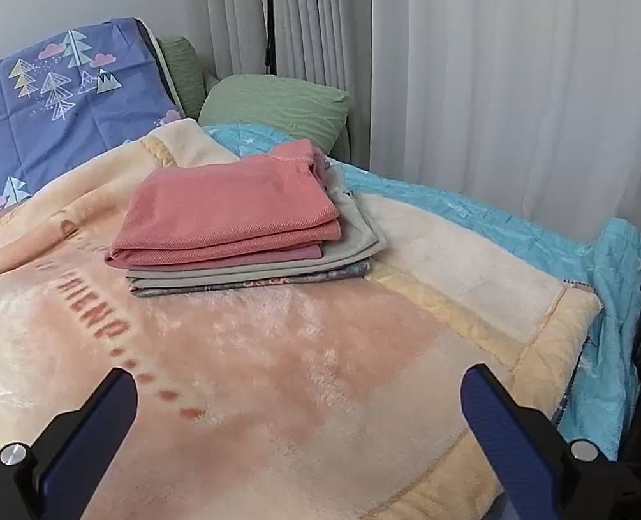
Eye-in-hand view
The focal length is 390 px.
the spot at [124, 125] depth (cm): 101.8
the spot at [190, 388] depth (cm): 25.2
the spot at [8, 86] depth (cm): 82.4
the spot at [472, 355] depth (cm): 29.5
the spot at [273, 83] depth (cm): 97.1
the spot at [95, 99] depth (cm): 98.1
